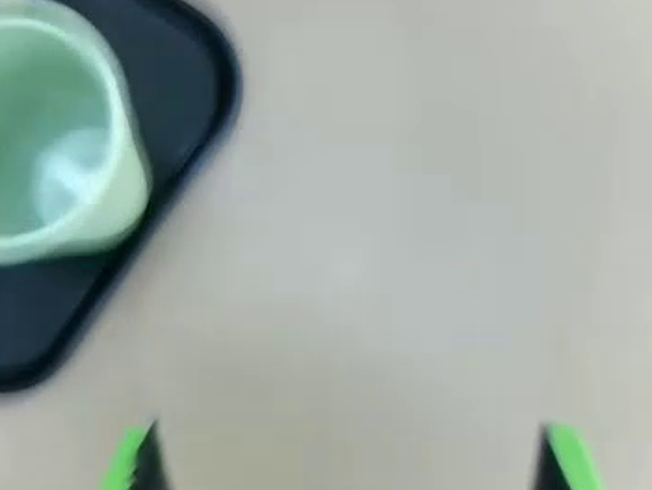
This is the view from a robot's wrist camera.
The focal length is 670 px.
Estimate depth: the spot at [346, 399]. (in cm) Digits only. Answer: 38.5
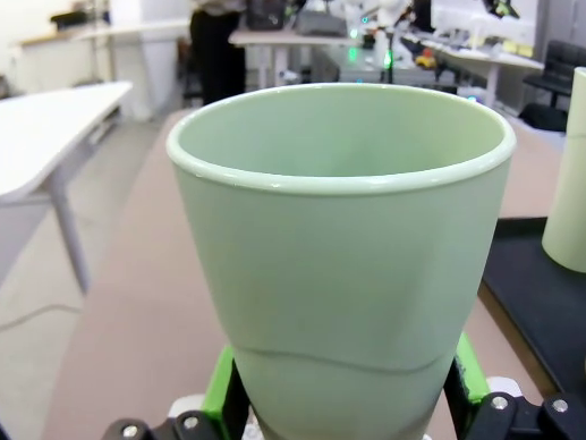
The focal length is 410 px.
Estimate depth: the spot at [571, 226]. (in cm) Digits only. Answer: 28.0
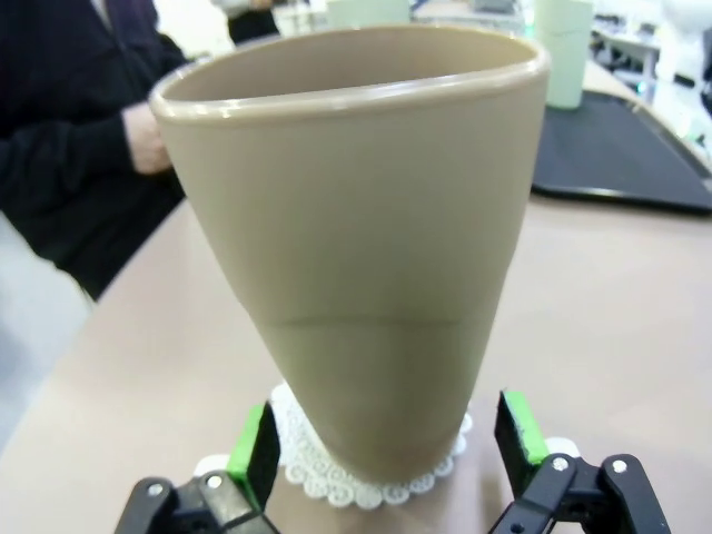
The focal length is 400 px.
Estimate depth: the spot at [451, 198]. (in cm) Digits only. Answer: 6.3
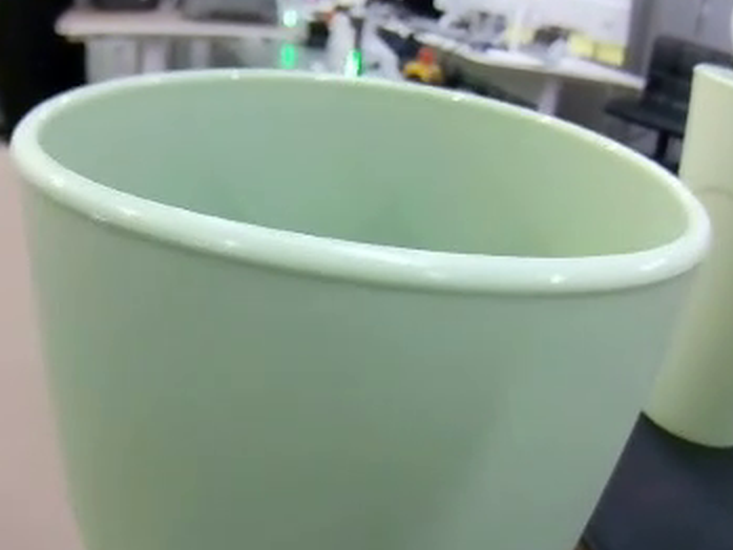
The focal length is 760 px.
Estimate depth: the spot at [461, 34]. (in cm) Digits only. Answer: 232.2
